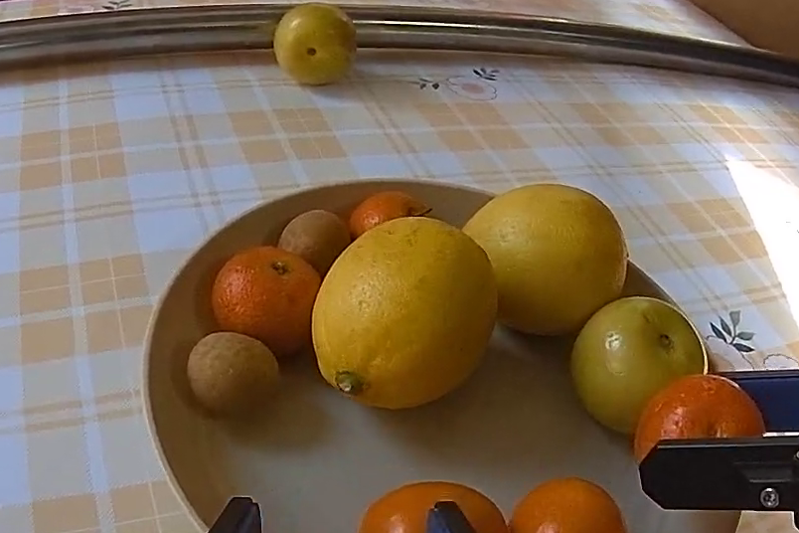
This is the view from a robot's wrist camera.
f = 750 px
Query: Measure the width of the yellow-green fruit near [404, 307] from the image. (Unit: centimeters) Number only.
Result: 5.3
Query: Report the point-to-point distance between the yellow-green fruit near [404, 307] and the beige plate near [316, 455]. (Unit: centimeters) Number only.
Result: 5.4
